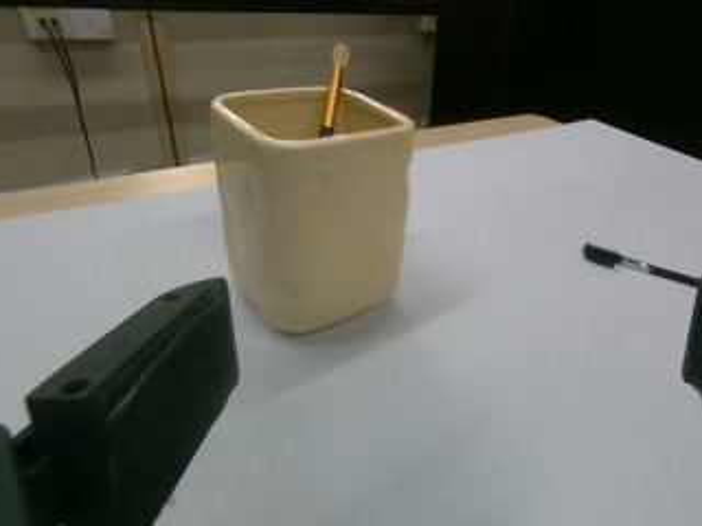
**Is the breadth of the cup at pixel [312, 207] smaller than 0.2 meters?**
yes

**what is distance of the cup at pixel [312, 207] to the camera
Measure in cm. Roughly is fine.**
21 centimeters

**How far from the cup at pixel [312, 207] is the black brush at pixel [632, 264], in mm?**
257 millimeters

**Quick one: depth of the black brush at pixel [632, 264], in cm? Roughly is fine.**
36 centimeters

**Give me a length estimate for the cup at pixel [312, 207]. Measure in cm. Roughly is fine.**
14 centimeters

